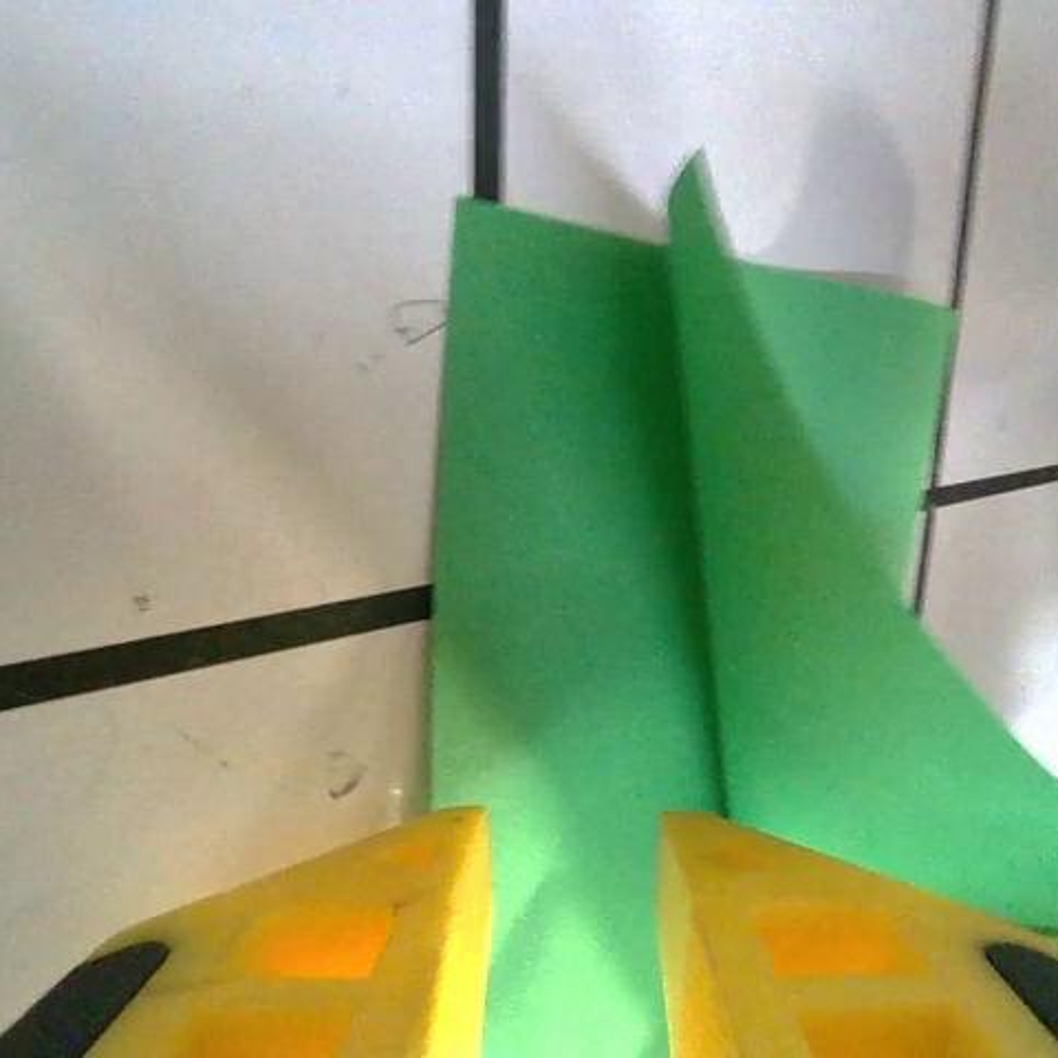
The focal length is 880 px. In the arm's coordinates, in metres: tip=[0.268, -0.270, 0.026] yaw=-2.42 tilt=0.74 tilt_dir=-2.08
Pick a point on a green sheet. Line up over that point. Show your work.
Green sheet: pixel (578, 717)
Spot straight below the gripper: (487, 795)
Gap right in the picture ≈ 0.015 m
Gap up in the picture ≈ 0.006 m
Picture right, in the arm's axes = (cos(yaw), sin(yaw)) = (cos(-2.42), sin(-2.42)) = (-0.751, -0.661)
Picture up, in the arm's axes = (-sin(yaw), cos(yaw)) = (0.661, -0.751)
Move = gap right × picture right + gap up × picture up = 0.015 × (-0.751, -0.661) + 0.006 × (0.661, -0.751) = (-0.007, -0.014) m
New position = tip + move = (0.268, -0.270) + (-0.007, -0.014) = (0.261, -0.284) m
Distance to move = √((-0.007)² + (-0.014)²) = 0.016 m
Lined up before moving (within 0.02 m)? 0.016 < 0.02, so yes
